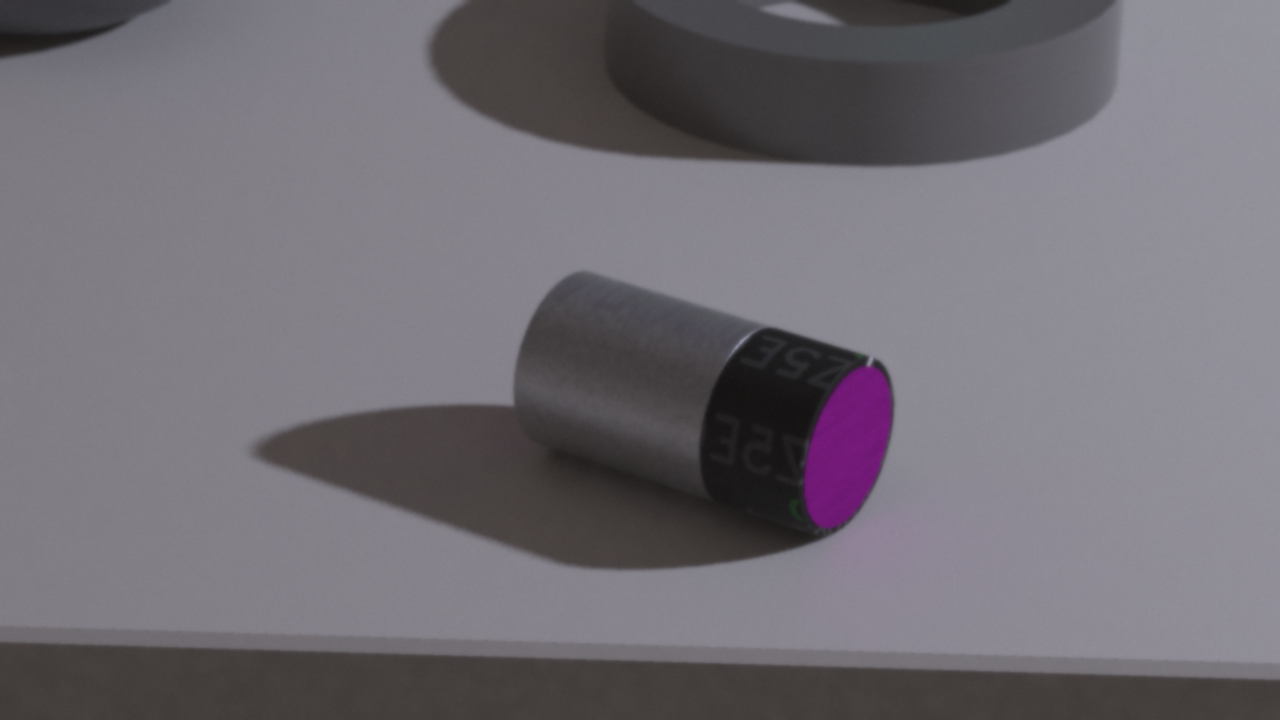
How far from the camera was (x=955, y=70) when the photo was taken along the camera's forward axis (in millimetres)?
878

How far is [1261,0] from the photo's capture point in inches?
38.37

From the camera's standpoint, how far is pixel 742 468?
73.0cm

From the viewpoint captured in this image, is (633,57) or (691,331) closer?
(691,331)

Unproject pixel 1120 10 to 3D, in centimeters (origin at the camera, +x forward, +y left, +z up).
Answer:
(91.5, -10.5, 7.7)

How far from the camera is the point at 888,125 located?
88.2 cm

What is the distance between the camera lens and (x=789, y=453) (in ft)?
2.376

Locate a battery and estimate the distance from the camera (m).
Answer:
(704, 401), 0.733 m

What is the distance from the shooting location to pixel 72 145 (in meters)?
0.888

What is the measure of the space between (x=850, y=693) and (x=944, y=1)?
294mm

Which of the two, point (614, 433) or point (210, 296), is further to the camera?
point (210, 296)

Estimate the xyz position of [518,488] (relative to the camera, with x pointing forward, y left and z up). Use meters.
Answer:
(0.756, 0.022, -0.023)

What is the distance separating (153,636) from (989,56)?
0.257 meters

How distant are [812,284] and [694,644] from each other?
144mm

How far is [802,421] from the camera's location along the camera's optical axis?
28.48 inches

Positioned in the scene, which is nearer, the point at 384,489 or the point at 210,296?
the point at 384,489

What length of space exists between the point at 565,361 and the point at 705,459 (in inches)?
1.29

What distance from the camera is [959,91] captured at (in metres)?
0.881
